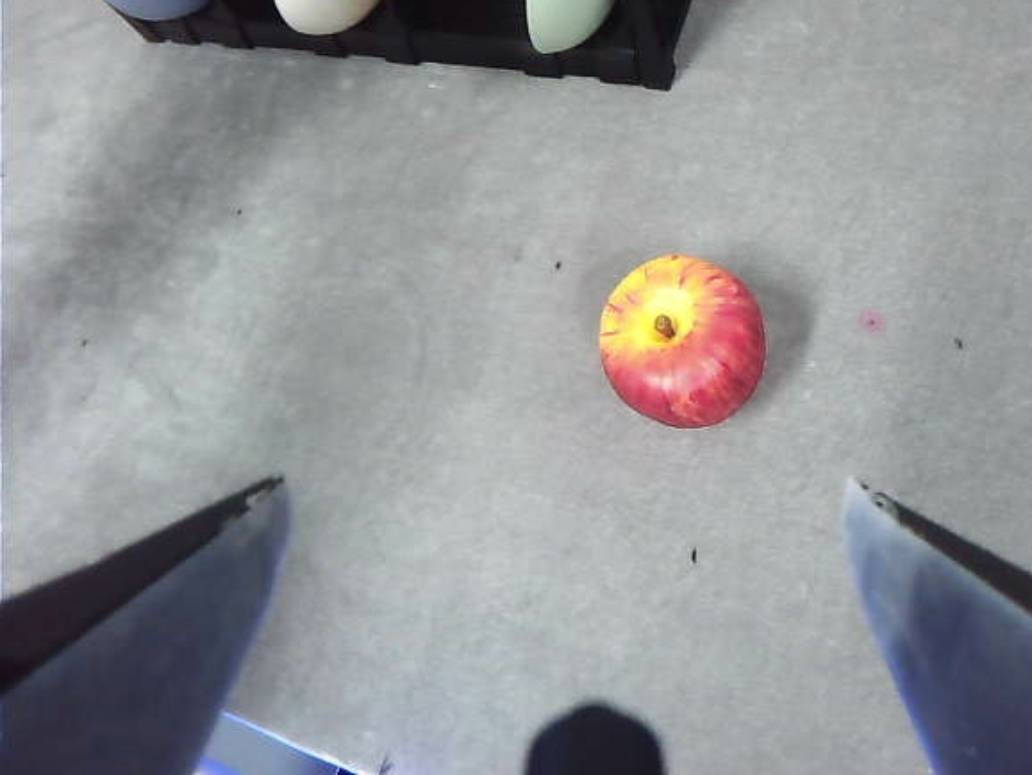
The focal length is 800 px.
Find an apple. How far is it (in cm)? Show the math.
Pixel: (681, 324)
Opposite edges: (606, 307), (759, 375)
Size in the image = √((759 - 606)² + (375 - 307)²) = 167 px
Real size ≈ 7.0 cm
Distance from the camera = focal length · real size / size in the image = 800 · 7.0 / 167 = 33.5 cm
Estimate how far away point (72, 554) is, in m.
0.436
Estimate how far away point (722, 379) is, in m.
0.320
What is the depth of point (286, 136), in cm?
51.2
